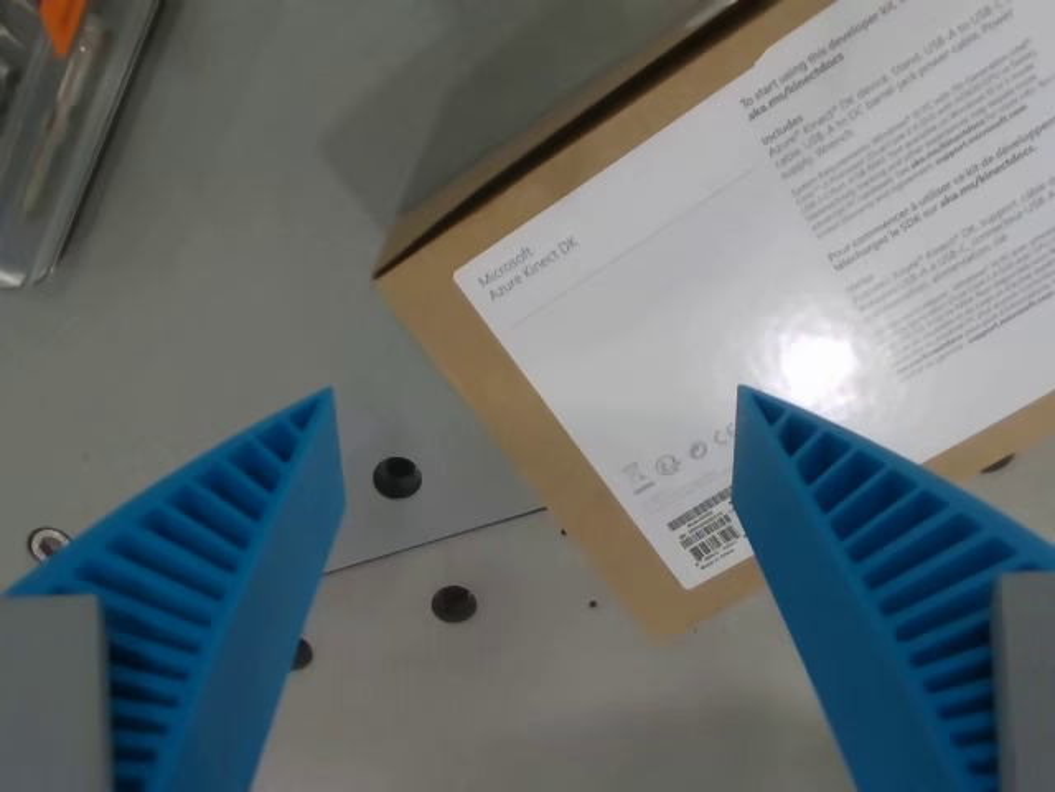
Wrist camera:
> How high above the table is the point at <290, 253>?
Around 0.0 inches
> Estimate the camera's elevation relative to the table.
Around 12.8 inches
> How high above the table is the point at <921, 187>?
Around 2.4 inches
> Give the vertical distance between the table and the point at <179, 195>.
Around 0.0 inches
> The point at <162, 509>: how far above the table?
Around 9.1 inches
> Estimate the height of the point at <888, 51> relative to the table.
Around 2.4 inches
